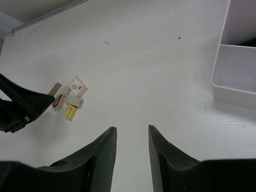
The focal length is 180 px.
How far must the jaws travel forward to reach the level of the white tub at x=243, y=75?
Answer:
11.9 centimeters.
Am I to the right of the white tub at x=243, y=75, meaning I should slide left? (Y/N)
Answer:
N.
